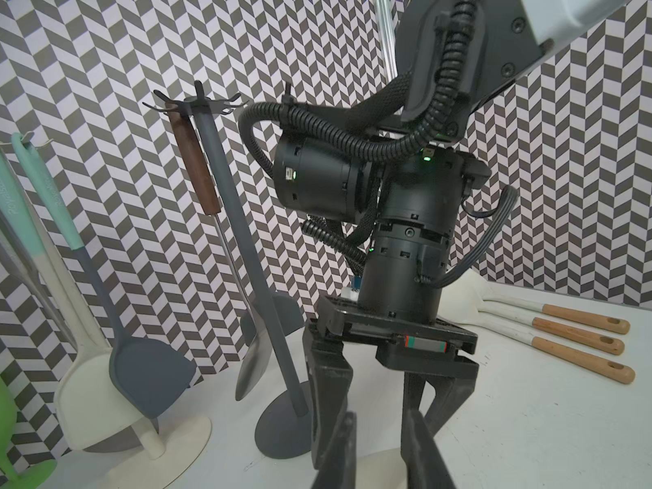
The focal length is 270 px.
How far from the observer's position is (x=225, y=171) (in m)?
0.326

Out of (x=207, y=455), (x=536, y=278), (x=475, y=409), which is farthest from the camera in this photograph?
(x=536, y=278)

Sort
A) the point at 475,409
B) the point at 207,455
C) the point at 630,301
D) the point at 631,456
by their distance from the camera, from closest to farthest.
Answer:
the point at 631,456
the point at 475,409
the point at 207,455
the point at 630,301

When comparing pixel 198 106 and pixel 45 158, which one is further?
pixel 45 158

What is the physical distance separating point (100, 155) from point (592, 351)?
828 millimetres

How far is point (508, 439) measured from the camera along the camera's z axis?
27.2cm

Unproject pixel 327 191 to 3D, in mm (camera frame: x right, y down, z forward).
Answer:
(3, -33, 188)

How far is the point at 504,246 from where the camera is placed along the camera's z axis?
0.640 metres

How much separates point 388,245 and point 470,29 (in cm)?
11.0

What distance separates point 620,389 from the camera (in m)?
0.272

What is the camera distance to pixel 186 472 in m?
0.379

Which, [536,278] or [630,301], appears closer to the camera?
[630,301]

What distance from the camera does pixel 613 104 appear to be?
406mm

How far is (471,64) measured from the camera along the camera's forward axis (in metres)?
0.131

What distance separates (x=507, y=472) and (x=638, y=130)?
20.96 inches

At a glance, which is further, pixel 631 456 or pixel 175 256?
pixel 175 256

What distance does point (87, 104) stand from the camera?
0.519m

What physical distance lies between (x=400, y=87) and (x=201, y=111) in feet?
0.798

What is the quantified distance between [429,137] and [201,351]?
63.4 centimetres

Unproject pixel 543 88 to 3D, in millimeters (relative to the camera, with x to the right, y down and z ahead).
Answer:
(423, -285, 491)

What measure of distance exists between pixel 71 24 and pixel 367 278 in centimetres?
61.6

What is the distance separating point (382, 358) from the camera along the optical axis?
0.159 m

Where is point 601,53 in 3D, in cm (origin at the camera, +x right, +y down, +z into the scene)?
(45.2, -29.8, 40.5)
